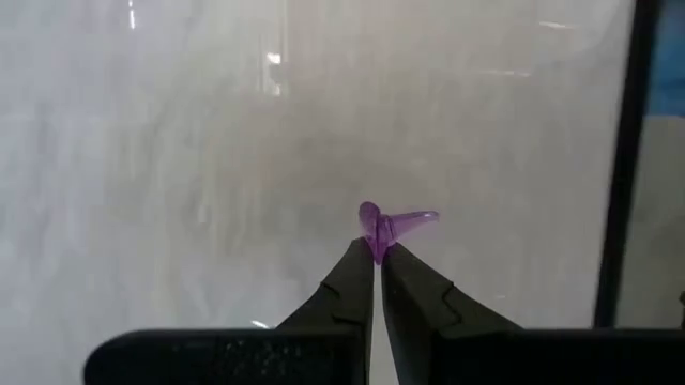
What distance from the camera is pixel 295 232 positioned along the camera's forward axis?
116 mm

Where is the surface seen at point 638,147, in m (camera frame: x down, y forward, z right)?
(-0.022, 0.152, 0.130)

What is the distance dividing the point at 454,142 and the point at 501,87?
0.091 feet

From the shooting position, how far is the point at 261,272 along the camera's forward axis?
0.379 ft

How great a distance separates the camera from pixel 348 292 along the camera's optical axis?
0.071m

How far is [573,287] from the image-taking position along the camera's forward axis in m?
0.156

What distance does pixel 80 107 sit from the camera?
3.69 inches

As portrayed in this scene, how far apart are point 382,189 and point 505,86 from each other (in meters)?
0.061

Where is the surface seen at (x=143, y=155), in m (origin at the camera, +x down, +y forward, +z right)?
(-0.012, 0.100, -0.059)

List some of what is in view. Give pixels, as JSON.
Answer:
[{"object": "tiny purple plastic trinket", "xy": [391, 228]}]

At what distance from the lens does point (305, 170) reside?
0.373 ft

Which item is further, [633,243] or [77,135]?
[633,243]

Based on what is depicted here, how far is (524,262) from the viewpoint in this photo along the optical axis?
146 millimetres

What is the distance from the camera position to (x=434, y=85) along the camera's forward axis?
0.396 ft

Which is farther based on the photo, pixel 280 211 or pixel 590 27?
pixel 590 27

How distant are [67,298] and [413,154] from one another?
0.117 m

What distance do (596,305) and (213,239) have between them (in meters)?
0.173

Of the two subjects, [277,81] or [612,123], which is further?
[612,123]
